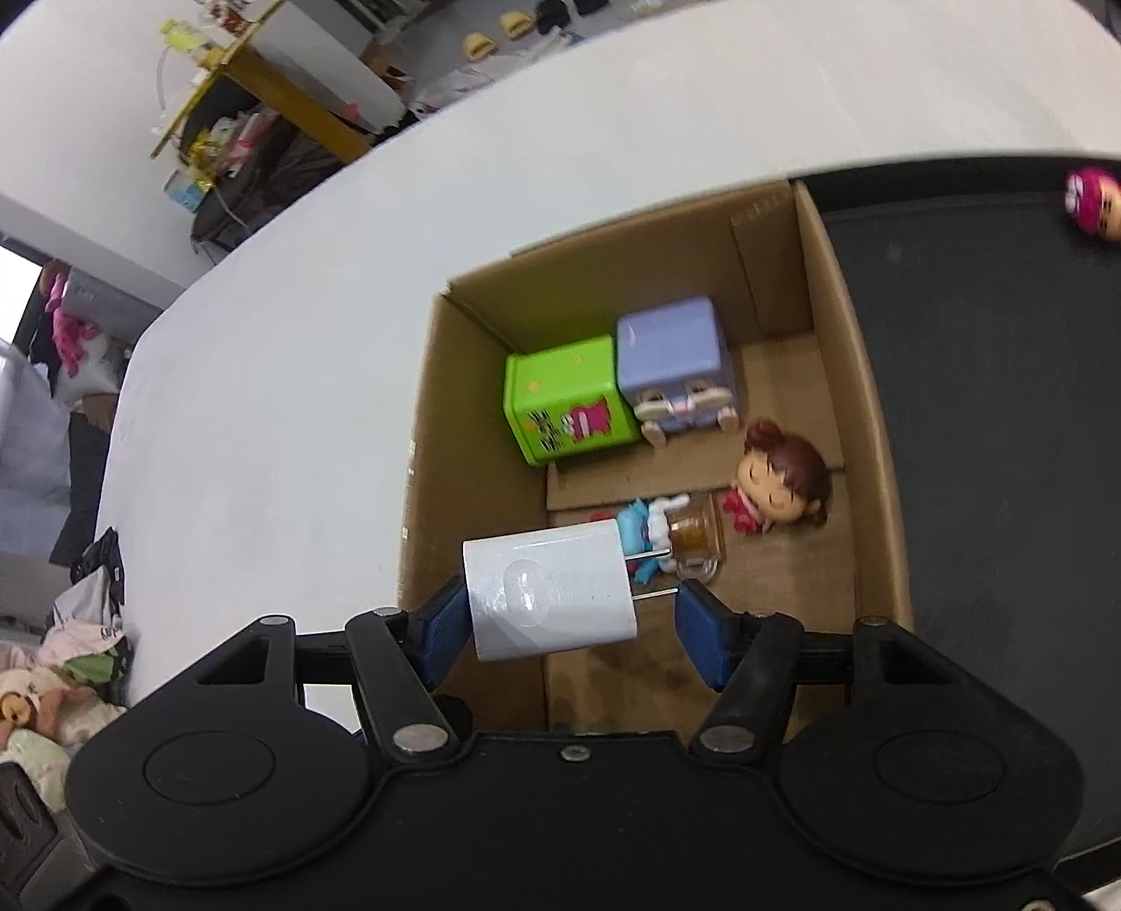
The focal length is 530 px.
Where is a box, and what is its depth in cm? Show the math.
Location: (562, 403)
Edge pixels: (505, 414), (617, 387)
Apparent size = sqrt((617 - 505)^2 + (414 - 387)^2) = 115 px
Physical size ≈ 5.0 cm
Distance from the camera = focal length * physical size / apparent size = 530 * 5.0 / 115 = 23.0 cm
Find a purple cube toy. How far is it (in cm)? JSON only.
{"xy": [675, 365], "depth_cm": 20.4}
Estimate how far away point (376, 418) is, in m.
0.36
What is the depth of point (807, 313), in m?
0.21
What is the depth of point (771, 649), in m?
0.08
